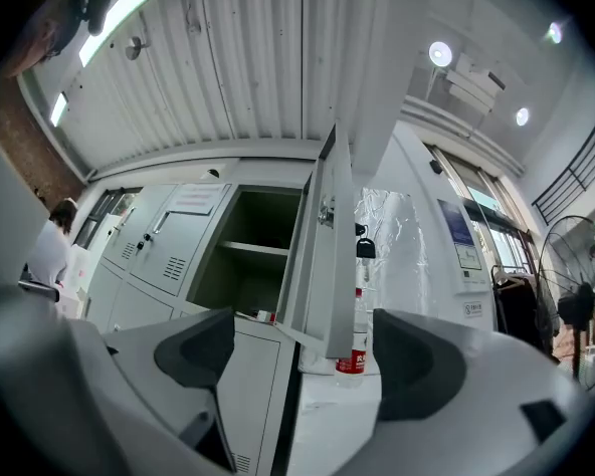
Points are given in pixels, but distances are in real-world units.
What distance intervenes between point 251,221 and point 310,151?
96.2cm

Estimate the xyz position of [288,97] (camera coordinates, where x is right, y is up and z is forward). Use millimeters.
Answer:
(-77, 1194, 1018)

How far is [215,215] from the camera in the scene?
0.46 metres

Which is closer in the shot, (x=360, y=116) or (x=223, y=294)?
(x=223, y=294)

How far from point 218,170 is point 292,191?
52.00 inches

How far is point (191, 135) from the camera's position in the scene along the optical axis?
1369mm

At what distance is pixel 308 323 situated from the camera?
6.99 inches

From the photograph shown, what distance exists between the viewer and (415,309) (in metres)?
0.36

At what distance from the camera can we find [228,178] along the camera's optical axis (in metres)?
1.26

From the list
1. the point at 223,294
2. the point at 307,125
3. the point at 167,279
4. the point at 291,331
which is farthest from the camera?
the point at 307,125

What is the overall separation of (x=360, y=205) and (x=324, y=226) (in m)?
0.41

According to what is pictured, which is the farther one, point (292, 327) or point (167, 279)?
point (167, 279)

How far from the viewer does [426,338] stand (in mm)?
39

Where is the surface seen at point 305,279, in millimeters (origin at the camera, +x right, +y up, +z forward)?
(11, -63, 223)

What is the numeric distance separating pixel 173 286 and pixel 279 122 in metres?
1.52

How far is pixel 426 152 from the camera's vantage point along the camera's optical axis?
155.6cm

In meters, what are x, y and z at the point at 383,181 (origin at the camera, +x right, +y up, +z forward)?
(0.773, 0.512, 1.213)

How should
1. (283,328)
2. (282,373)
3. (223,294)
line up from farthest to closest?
1. (223,294)
2. (282,373)
3. (283,328)

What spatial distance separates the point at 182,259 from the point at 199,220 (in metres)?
0.14

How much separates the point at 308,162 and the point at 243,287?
1.22m

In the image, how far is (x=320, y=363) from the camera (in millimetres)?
320

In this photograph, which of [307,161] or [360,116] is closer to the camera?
[360,116]

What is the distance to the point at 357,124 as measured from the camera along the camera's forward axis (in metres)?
1.12
